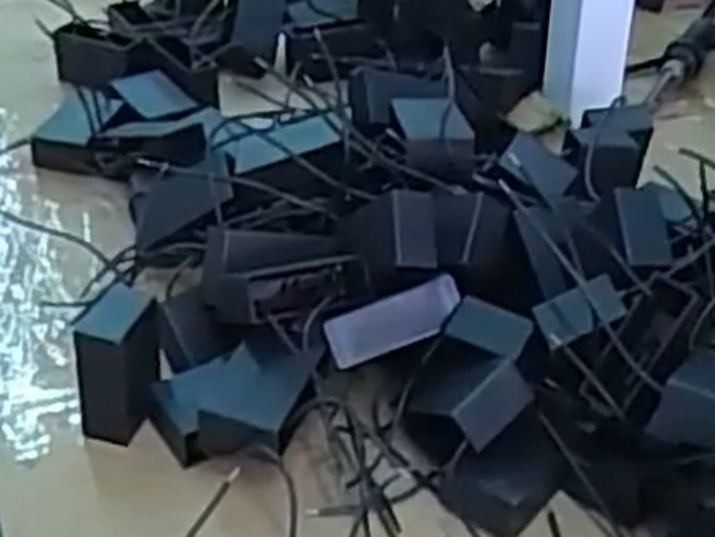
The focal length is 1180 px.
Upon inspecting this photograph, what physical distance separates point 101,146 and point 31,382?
5.96 inches

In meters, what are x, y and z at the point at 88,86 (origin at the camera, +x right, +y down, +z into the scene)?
(-0.143, -0.097, 0.641)

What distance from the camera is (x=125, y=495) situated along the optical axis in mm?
403

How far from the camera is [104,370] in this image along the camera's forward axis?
0.404 meters

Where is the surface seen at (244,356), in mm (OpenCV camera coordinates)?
(-39, 30, 412)

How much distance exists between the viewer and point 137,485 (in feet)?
1.340

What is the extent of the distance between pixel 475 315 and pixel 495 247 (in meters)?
0.035

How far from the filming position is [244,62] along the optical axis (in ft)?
2.094

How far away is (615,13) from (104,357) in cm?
32.7

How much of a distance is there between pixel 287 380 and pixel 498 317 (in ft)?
0.248

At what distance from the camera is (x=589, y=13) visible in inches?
23.07

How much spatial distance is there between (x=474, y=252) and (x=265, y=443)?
0.350ft

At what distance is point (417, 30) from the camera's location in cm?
65.5

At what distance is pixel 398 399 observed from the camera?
423 millimetres

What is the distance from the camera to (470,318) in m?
0.412

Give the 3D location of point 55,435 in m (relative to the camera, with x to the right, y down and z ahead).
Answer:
(-0.105, 0.059, 0.423)

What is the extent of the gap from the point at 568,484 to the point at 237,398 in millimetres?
116

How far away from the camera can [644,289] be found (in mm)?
388
